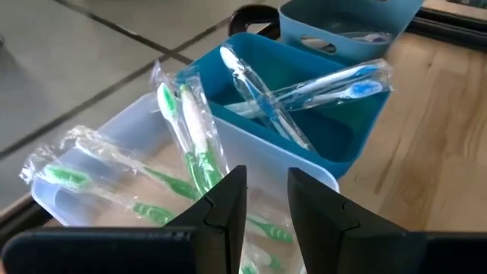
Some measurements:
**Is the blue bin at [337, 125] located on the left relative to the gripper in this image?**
no

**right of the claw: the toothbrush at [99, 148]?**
no

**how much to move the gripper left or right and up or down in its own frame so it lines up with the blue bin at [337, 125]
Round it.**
Move the gripper 10 centimeters right and 3 centimeters down.

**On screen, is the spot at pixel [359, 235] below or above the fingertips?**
The spot at pixel [359, 235] appears below the fingertips in the picture.

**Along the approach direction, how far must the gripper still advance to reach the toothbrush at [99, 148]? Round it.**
Something like 7 centimeters.

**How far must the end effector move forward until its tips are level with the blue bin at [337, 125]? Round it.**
Around 18 centimeters forward.

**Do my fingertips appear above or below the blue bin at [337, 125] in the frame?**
The fingertips appear below the blue bin at [337, 125] in the frame.

